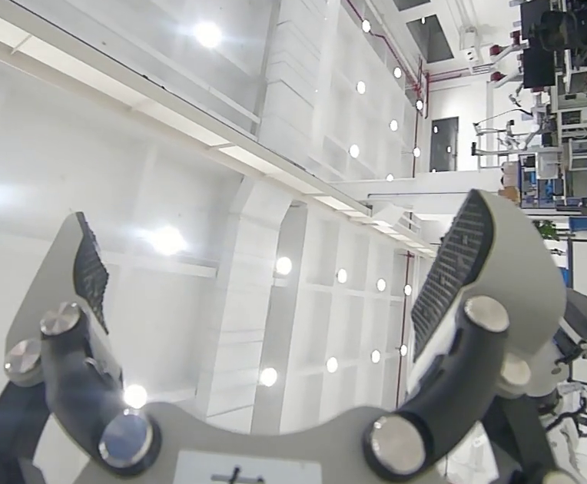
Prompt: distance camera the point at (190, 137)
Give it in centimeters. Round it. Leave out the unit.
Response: 333

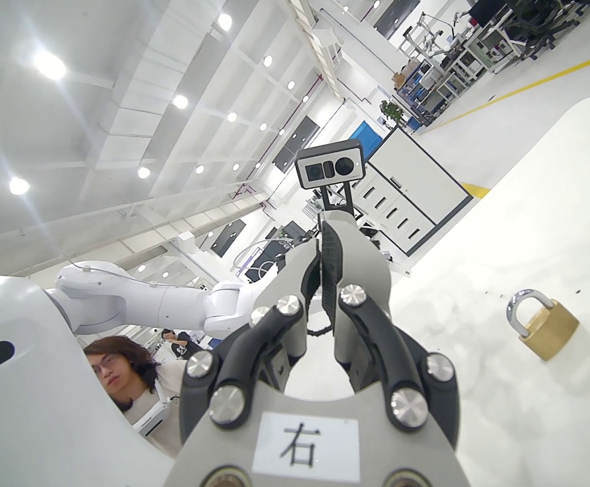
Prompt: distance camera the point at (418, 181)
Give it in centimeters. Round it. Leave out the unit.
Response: 181

